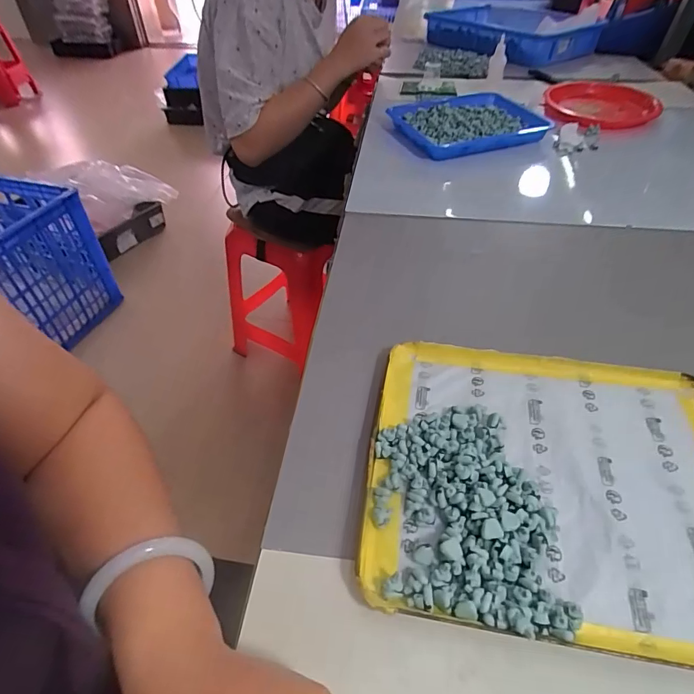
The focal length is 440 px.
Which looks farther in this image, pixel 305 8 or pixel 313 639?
pixel 305 8

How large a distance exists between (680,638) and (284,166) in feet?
3.049

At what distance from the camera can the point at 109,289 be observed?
1601 millimetres

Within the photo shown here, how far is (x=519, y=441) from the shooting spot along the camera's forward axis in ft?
1.029

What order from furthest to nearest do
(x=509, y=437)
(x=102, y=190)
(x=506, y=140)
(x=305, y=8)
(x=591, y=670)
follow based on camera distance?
1. (x=102, y=190)
2. (x=305, y=8)
3. (x=506, y=140)
4. (x=509, y=437)
5. (x=591, y=670)

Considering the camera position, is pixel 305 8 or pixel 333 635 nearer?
pixel 333 635

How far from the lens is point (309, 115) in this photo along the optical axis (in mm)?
853

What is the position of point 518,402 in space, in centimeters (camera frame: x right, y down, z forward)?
(13.1, 4.2, 33.6)

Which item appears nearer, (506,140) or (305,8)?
(506,140)

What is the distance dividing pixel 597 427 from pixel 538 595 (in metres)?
0.135

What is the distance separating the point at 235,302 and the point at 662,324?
3.709 ft

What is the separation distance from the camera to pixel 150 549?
0.233 meters

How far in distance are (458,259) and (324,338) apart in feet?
0.888

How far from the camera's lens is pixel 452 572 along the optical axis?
244 mm

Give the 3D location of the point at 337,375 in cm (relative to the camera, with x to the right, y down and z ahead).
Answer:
(-1.7, 5.2, 78.7)

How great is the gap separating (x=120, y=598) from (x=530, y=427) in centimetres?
27.5

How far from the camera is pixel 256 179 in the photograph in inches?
36.58

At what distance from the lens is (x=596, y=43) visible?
102.2 centimetres

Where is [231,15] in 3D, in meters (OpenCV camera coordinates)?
(-0.199, -0.570, 0.756)

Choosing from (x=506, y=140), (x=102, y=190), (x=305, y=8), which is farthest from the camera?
(x=102, y=190)

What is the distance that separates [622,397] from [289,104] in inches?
29.82

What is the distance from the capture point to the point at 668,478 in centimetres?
29.1

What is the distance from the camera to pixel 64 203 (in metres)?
1.322
